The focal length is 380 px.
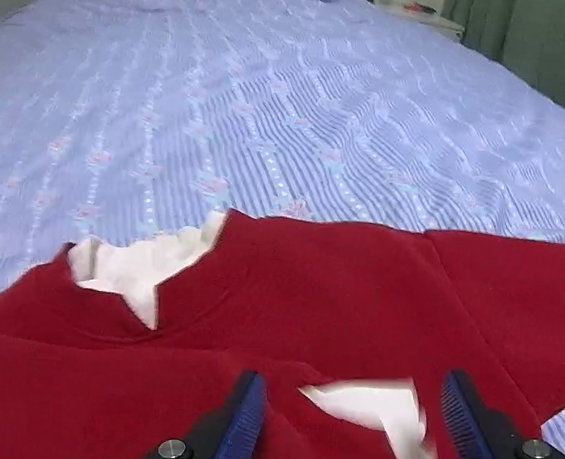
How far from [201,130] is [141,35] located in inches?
18.83

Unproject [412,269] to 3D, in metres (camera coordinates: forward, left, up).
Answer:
(0.219, -0.079, -0.024)

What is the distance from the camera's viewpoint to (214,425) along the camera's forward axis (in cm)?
8.8

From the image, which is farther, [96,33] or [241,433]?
[96,33]

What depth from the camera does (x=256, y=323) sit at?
0.193 meters

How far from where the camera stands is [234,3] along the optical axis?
85.3cm

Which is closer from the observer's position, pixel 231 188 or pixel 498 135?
pixel 231 188

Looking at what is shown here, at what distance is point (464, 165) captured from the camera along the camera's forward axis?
334 millimetres

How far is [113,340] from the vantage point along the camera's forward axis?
182 millimetres

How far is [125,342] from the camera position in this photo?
0.599ft

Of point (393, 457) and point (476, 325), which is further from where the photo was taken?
point (476, 325)

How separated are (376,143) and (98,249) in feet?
0.845

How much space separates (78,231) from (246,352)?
0.161 m

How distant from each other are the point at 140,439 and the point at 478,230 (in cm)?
27.2

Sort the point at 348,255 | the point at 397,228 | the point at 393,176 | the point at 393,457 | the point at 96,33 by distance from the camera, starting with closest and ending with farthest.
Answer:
1. the point at 393,457
2. the point at 348,255
3. the point at 397,228
4. the point at 393,176
5. the point at 96,33

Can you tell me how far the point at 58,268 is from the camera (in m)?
0.198

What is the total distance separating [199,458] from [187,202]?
8.45 inches

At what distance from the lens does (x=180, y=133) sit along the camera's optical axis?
0.342 metres

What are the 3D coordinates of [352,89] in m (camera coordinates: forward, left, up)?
(0.438, -0.080, 0.175)

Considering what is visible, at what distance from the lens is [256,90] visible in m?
0.420

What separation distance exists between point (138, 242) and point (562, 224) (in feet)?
1.198

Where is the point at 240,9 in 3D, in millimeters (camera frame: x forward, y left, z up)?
(807, 126, 541)

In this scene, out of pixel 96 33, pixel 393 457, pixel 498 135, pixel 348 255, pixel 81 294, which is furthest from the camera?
pixel 96 33
